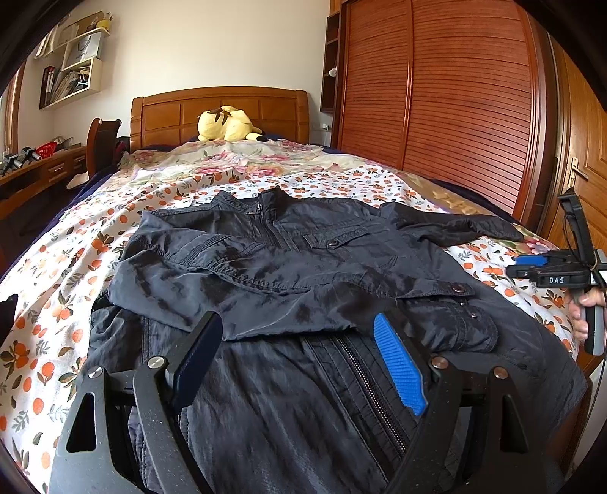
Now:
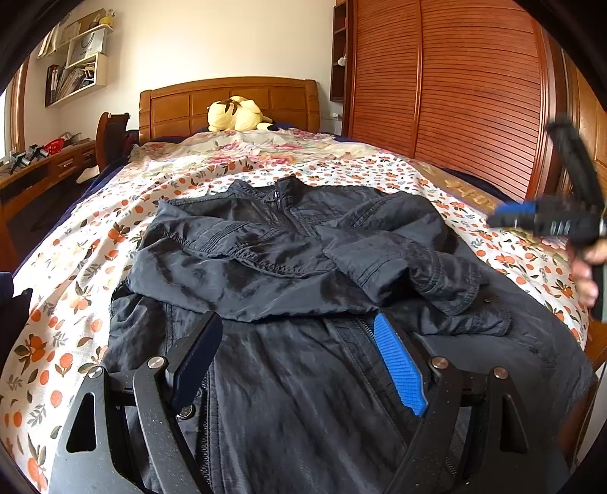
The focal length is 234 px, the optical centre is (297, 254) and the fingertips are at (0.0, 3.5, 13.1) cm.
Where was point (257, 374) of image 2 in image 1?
[227, 392]
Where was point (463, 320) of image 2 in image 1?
[447, 337]
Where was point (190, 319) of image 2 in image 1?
[165, 333]
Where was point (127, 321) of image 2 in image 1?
[105, 333]
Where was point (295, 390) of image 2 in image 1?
[264, 410]
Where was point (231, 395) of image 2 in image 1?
[200, 413]
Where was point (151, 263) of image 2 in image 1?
[131, 275]
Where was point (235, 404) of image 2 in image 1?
[204, 423]
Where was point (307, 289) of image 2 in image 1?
[284, 307]
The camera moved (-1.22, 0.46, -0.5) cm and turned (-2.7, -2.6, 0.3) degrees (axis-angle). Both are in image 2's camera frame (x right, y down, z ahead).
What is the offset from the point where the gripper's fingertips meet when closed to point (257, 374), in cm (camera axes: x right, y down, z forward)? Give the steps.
Match in image 1: (227, 392)
Lens distortion: too large to triangulate
Estimated depth ≈ 13.9 cm
Right of the camera ≈ -2.7 cm
Down from the camera ≈ 7.9 cm
Offset = (right, down, depth) − fingertips = (-2.7, 7.9, 13.9) − (0.0, 3.5, 13.1) = (-2.7, 4.4, 0.8) cm
Would the fingertips close on that exact spot? no
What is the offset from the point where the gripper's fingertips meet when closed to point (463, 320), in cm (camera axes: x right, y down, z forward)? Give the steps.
Match in image 1: (447, 337)
Lens distortion: too large to triangulate
Estimated depth ≈ 16.3 cm
Right of the camera ≈ 14.6 cm
Down from the camera ≈ 5.8 cm
Offset = (right, down, depth) − fingertips = (14.6, 5.8, 16.3) − (0.0, 3.5, 13.1) = (14.6, 2.3, 3.2) cm
Would the fingertips close on that exact spot? no
